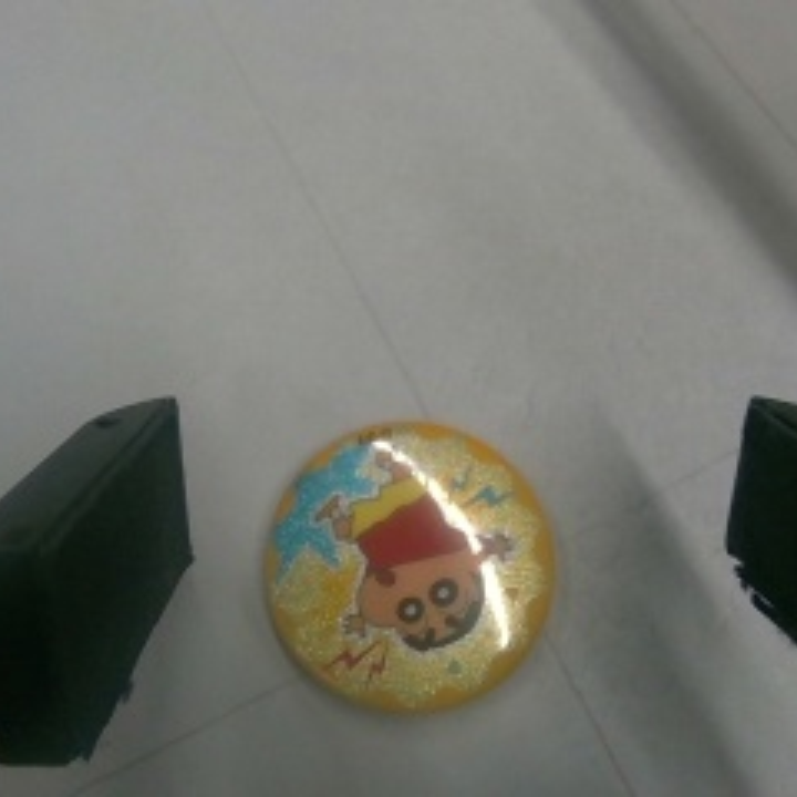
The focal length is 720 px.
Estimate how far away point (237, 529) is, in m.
0.117
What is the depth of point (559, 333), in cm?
12.9
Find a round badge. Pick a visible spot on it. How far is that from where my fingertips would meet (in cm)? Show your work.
Where the fingertips would meet: at (451, 440), depth ≈ 11.2 cm
Round badge: at (413, 559), depth ≈ 10.8 cm
Forward = object depth − fingertip depth = 10.8 − 11.2 = -0.4 cm
Right of the fingertips ≈ -0.6 cm
Down from the fingertips ≈ 1.8 cm
Distance = √(forward² + right² + down²) = √((-0.4)² + (-0.6)² + 1.8²) = 1.9 cm
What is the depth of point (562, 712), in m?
0.108
